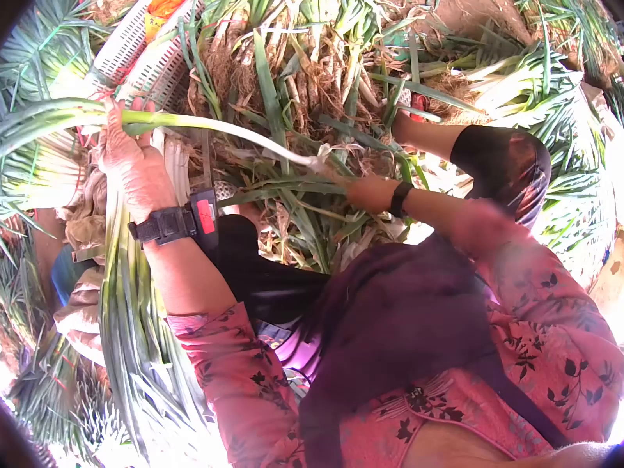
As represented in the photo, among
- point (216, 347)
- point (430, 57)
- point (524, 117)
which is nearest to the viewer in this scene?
point (216, 347)

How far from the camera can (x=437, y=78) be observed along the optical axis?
579mm

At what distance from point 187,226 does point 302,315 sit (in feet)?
0.688

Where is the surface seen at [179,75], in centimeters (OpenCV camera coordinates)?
(-43.7, -50.9, 56.1)

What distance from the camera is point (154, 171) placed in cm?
21.7

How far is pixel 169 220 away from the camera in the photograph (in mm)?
218

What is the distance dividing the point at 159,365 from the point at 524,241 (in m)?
0.639

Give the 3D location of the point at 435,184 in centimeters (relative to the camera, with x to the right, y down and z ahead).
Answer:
(35.6, -14.2, 61.5)

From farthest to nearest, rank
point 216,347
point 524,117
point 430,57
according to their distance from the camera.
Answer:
1. point 430,57
2. point 524,117
3. point 216,347

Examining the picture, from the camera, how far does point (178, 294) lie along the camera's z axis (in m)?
0.223

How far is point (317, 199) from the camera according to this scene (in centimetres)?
65.4

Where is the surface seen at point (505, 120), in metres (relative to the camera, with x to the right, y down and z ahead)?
(0.668, -0.390, 0.552)

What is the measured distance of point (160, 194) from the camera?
0.219 metres

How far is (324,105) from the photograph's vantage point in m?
0.567

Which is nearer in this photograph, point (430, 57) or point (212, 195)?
point (212, 195)

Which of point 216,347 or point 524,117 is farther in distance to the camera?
point 524,117

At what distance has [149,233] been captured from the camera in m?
0.208

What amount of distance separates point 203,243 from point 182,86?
68.5 cm

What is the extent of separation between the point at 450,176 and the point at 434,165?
6.8 cm

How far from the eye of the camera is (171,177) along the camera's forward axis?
0.469 metres

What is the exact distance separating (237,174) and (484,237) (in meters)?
0.678

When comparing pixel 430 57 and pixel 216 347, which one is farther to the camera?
pixel 430 57

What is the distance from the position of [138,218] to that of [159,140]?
1.040 feet
